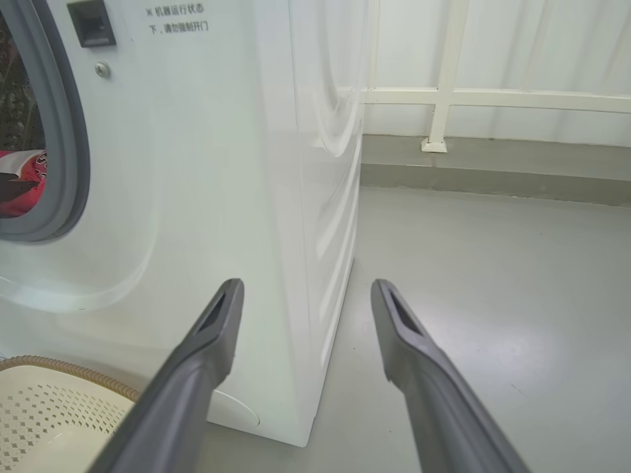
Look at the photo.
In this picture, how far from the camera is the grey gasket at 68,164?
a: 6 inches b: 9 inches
b
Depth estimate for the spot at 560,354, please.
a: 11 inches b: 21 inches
b
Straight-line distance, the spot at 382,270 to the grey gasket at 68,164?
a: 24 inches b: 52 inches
a
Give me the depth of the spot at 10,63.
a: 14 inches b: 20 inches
b
